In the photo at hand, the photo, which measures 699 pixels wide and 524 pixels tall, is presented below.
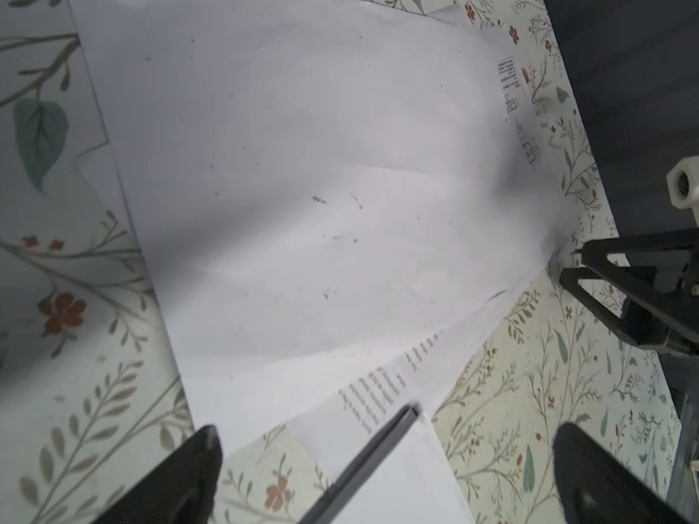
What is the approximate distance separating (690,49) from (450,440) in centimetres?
47.6

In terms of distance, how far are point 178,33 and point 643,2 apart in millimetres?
495

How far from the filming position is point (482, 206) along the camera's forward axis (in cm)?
26.5

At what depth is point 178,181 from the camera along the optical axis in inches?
6.16

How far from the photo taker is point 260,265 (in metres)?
0.171

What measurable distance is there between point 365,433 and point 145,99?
0.186m

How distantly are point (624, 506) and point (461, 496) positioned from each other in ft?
0.592

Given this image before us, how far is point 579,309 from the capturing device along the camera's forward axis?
334 millimetres

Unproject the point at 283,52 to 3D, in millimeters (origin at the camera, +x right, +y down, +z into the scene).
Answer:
(-35, -108, 188)

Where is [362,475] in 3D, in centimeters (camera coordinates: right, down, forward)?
(0.8, 10.5, 18.2)

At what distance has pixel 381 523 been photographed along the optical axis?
184 mm

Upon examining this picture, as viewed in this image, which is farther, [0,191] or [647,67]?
[647,67]

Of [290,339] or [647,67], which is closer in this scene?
[290,339]

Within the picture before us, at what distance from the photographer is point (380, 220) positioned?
0.210 metres

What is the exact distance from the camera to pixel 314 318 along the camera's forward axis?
0.598ft

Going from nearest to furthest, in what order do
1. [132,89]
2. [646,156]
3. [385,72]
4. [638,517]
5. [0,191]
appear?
[638,517] < [0,191] < [132,89] < [385,72] < [646,156]

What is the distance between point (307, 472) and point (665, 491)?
52.1 cm

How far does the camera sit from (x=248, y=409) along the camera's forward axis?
16.2 centimetres

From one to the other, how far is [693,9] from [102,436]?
1.942ft

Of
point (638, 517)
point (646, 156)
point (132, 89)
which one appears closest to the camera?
point (638, 517)

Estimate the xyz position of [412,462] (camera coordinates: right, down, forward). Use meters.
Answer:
(0.038, 0.109, 0.197)

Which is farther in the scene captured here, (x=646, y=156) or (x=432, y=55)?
(x=646, y=156)

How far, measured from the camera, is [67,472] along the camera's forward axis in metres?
0.132
